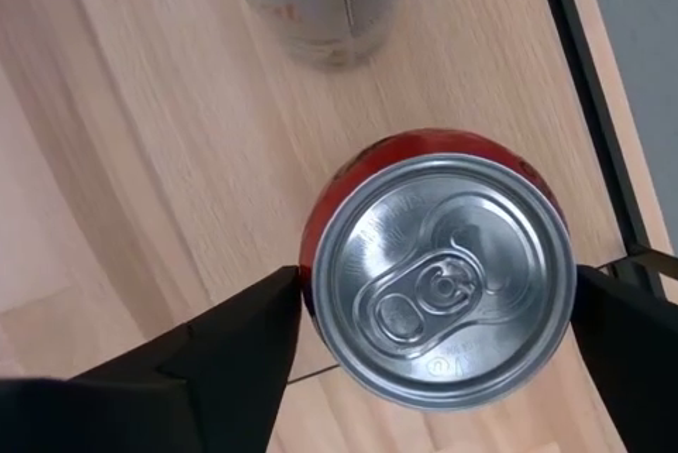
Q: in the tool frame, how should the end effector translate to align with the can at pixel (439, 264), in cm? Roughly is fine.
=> 0 cm to the left, then 1 cm up
